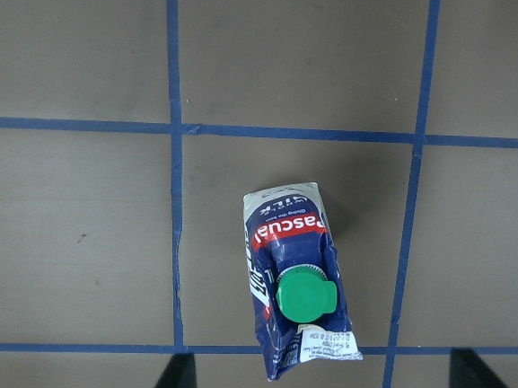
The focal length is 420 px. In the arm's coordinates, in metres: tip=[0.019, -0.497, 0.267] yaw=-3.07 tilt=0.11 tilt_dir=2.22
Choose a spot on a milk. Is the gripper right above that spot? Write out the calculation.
Milk: pixel (292, 282)
Spot straight below the gripper: (301, 282)
Offset right in the picture ≈ -0.006 m
Offset up in the picture ≈ -0.001 m
Picture right, in the arm's axes = (cos(yaw), sin(yaw)) = (cos(-3.07), sin(-3.07)) = (-0.997, -0.072)
Picture up, in the arm's axes = (-sin(yaw), cos(yaw)) = (0.072, -0.997)
Move = offset right · picture right + offset up · picture up = -0.006 · (-0.997, -0.072) + (-0.001) · (0.072, -0.997) = (0.006, 0.001) m
New position = tip + move = (0.019, -0.497) + (0.006, 0.001) = (0.025, -0.496) m
Distance to move = √(0.006² + 0.001²) = 0.006 m
Lined up (within 0.02 m)? 0.006 < 0.02, so yes
